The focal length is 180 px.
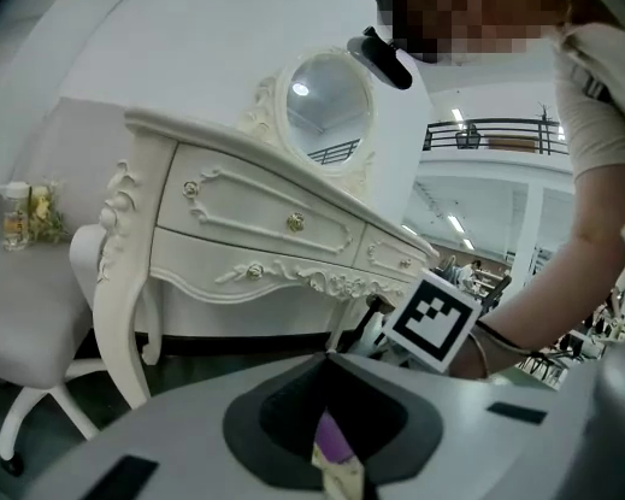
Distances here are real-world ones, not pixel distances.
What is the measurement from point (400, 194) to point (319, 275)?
100.4 centimetres

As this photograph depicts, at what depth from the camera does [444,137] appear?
266.3cm

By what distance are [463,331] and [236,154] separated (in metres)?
0.324

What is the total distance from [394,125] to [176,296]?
1.408 m

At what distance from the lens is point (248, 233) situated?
0.270m

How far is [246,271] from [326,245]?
0.576 ft

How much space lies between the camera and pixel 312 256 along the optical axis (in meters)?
0.368

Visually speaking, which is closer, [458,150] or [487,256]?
[458,150]

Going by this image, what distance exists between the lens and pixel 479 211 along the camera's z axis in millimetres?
3103

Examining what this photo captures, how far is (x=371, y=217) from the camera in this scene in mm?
421

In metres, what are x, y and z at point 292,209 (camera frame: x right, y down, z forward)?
(-0.034, -0.069, 0.302)

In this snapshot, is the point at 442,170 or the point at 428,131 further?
the point at 428,131

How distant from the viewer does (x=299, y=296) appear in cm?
92.4

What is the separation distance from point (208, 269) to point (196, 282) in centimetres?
2.8

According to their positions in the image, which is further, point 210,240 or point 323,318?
point 323,318

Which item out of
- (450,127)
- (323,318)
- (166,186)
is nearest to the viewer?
(166,186)

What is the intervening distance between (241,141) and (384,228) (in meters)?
0.384

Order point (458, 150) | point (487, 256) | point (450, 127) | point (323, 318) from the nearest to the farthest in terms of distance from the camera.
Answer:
point (323, 318) < point (458, 150) < point (450, 127) < point (487, 256)

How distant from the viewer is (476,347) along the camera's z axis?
12.6 cm

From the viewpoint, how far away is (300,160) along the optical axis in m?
0.691

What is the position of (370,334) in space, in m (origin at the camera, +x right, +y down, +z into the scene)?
(0.471, 0.689, 1.350)

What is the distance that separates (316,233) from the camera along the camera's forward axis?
35.4 cm

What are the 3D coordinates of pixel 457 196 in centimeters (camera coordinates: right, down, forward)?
(299.2, -116.1, 311.9)
